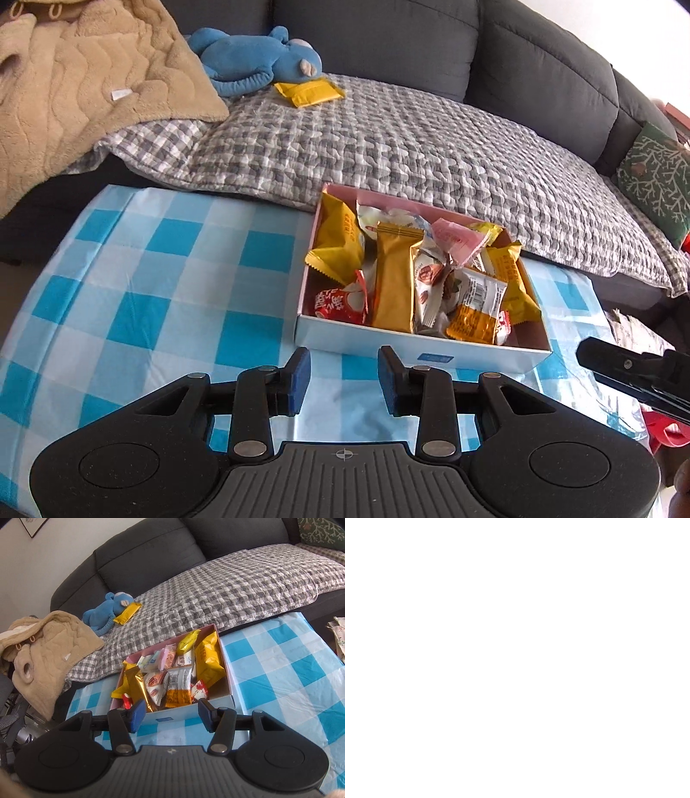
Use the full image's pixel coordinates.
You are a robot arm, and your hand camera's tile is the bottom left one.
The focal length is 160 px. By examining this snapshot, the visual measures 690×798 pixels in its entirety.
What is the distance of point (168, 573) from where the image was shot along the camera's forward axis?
745mm

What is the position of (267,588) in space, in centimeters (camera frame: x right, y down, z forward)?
(25.2, -20.0, 33.3)

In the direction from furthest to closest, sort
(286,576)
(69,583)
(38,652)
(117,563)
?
(69,583), (117,563), (38,652), (286,576)

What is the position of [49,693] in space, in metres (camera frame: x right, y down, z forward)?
(-0.564, 0.134, 0.577)

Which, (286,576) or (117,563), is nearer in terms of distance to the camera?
(286,576)

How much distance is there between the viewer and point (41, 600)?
40.28 inches

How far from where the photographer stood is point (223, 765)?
0.046 meters

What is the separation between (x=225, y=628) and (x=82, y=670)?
0.525 m

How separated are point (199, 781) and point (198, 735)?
0.225 meters

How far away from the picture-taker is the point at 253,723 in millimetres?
73

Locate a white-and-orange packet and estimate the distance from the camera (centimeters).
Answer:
(179, 688), 27.0 centimeters

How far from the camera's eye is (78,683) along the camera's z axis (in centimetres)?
58.0

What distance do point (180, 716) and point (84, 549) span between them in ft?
4.129

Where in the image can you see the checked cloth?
[287,664]

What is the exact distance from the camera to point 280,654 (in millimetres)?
265

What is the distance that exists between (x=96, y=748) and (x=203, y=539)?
942mm

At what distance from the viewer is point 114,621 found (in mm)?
704

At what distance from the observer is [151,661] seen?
13.09 inches

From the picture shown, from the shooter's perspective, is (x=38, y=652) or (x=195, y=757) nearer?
(x=195, y=757)

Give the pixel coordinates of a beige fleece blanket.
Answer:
[43,651]
